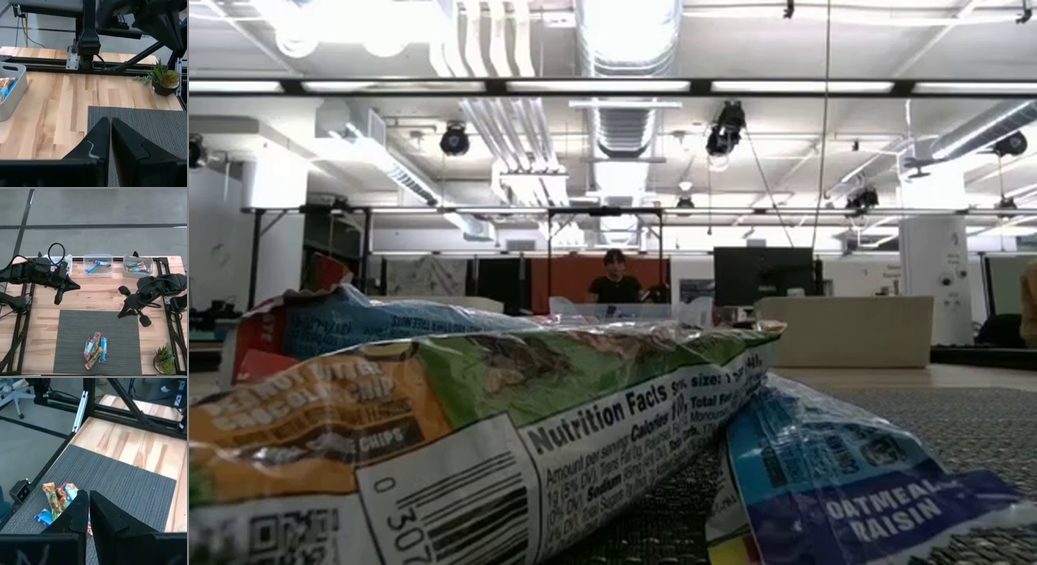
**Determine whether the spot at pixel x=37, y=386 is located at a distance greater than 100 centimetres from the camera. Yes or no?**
No.

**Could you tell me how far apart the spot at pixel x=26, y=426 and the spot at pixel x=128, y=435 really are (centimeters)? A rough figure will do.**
169 centimetres.

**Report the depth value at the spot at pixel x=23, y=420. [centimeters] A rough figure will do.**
206 centimetres.

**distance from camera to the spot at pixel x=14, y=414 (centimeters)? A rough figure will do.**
212 centimetres.

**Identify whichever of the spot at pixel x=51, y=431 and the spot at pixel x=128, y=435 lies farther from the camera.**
The spot at pixel x=51, y=431.

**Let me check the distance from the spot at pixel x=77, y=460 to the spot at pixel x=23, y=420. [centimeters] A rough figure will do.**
183 centimetres.

